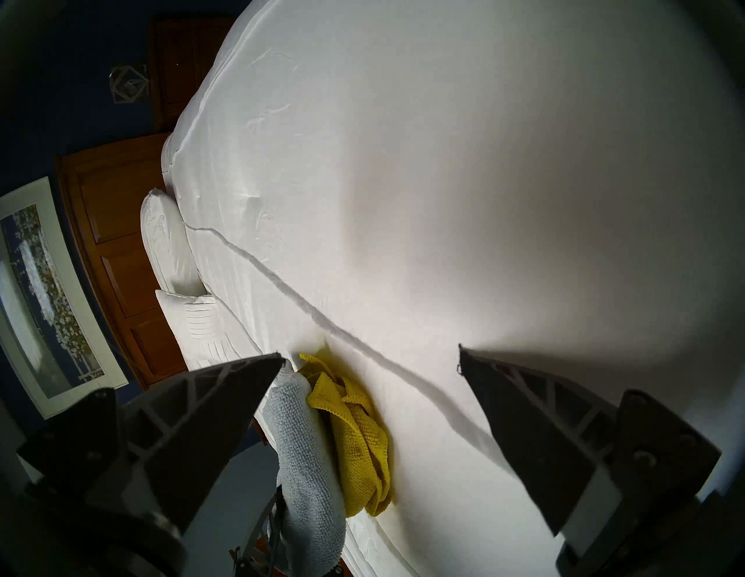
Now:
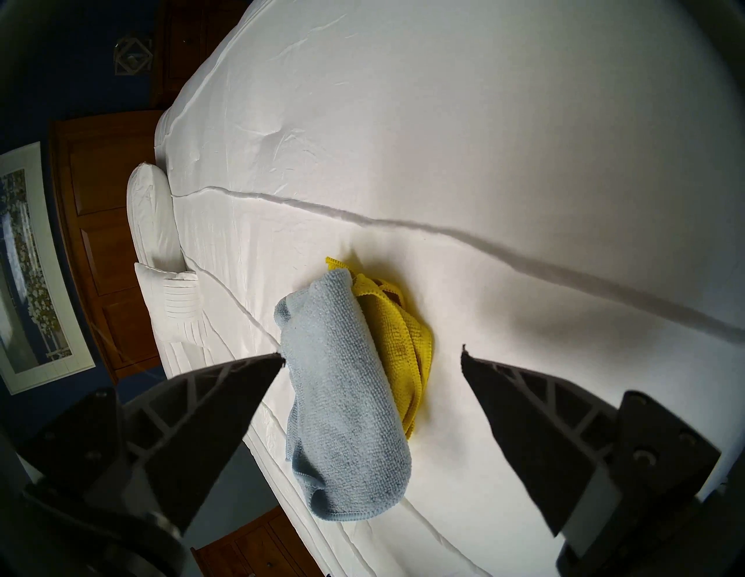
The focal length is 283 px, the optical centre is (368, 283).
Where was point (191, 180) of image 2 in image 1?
[197, 216]
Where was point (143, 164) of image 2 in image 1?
[152, 194]
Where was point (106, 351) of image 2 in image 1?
[138, 368]
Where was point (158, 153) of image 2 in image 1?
[166, 180]
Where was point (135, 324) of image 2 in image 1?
[164, 341]
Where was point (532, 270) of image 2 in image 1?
[466, 431]
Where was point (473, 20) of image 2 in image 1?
[400, 153]
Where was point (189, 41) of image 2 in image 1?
[183, 63]
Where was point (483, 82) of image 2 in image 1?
[412, 237]
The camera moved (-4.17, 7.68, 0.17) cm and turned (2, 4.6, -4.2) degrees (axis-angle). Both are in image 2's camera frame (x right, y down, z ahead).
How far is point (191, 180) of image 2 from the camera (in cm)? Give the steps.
Same point in image 1: (197, 216)
Lens distortion: too large to triangulate
Depth by eye ≈ 66.3 cm
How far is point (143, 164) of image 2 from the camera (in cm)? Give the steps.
Same point in image 1: (152, 194)
Lens distortion: too large to triangulate
Depth by eye ≈ 90.4 cm
